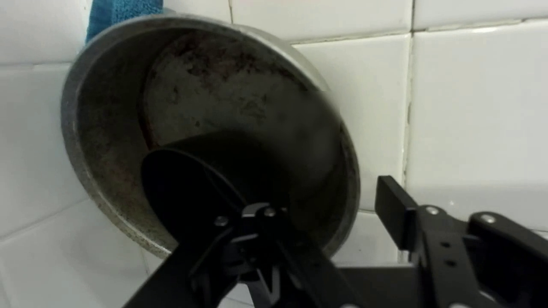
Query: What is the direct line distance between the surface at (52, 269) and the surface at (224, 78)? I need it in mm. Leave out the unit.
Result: 197
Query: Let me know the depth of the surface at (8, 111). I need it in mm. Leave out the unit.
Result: 209
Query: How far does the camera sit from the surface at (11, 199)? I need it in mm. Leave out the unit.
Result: 212
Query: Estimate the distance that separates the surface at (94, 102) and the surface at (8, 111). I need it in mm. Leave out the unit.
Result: 69
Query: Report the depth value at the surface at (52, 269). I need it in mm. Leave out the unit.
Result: 239
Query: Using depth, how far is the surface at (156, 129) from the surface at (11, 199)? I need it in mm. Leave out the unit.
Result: 104
